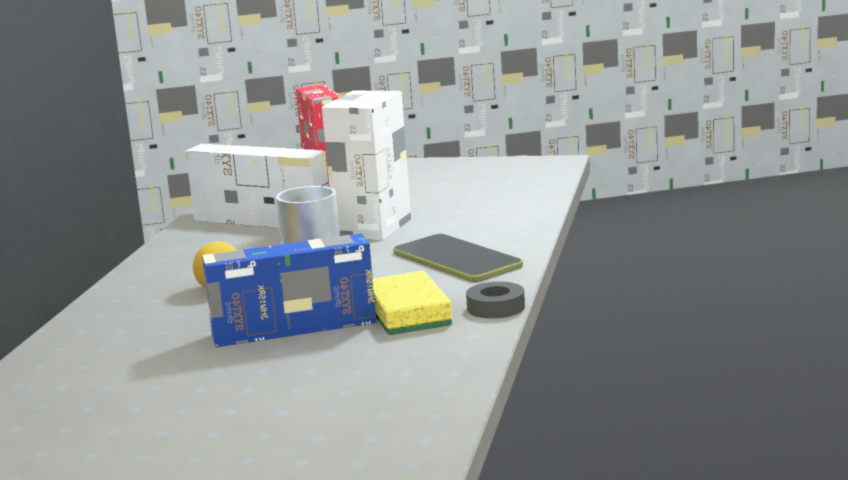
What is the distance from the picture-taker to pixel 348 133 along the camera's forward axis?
1740mm

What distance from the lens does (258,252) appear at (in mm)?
1467

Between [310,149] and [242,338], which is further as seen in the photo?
[310,149]

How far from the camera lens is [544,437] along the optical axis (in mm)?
3212

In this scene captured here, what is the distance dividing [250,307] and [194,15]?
3205 millimetres

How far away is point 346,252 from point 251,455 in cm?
31.0

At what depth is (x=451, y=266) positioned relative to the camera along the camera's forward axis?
163.0 cm

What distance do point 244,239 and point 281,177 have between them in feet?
0.302

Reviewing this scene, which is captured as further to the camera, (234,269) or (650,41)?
(650,41)

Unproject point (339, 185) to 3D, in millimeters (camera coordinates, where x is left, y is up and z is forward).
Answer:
(104, 67, 1767)

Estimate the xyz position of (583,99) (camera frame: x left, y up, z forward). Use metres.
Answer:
(-0.543, 0.478, 4.867)

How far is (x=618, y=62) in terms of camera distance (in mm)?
4855

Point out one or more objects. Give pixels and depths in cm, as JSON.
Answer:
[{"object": "phone", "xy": [458, 257], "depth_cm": 165.9}]

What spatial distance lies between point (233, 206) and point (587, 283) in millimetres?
2405

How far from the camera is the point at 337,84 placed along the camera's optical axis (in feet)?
15.345

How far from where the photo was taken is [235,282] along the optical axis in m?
1.448

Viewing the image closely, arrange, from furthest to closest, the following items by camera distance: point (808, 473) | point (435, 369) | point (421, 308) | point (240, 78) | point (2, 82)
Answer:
point (240, 78), point (808, 473), point (2, 82), point (421, 308), point (435, 369)

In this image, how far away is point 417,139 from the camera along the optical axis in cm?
478.6
